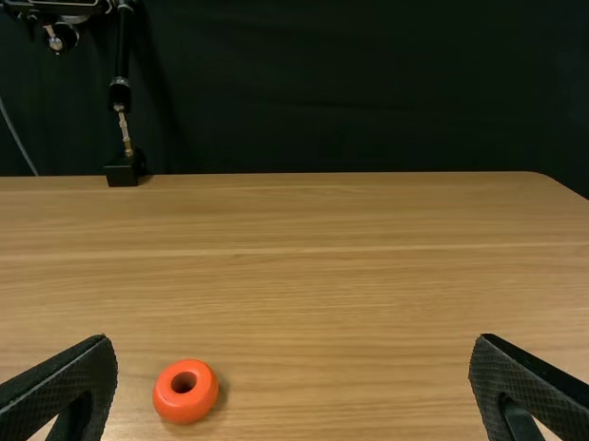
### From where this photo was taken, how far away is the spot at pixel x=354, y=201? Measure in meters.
0.538 meters.

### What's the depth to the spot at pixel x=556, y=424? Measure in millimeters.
65 millimeters.

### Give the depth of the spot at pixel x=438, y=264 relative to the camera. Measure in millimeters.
404 millimeters.

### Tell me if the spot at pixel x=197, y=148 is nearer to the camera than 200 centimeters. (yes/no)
Yes.

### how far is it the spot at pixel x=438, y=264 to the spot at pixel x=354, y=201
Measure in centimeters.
17.0 centimeters.

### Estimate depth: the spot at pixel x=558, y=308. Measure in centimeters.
34.5 centimeters.

